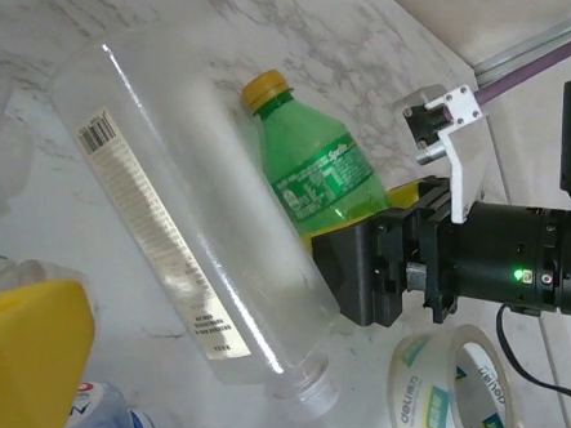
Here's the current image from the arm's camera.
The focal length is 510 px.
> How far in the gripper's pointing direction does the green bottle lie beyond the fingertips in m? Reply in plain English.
Looks like 0.190 m.
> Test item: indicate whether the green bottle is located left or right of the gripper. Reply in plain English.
Left, I think.
